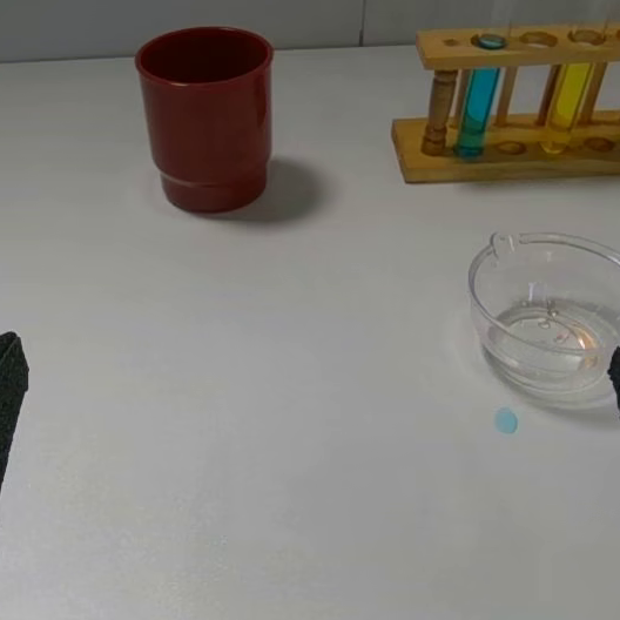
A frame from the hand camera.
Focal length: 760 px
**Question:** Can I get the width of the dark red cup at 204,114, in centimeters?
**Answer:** about 7.5 cm

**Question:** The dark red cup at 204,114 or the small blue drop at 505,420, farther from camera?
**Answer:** the dark red cup

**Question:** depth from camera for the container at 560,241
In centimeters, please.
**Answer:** about 40.4 cm

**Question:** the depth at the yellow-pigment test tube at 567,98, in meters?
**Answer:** about 0.490 m

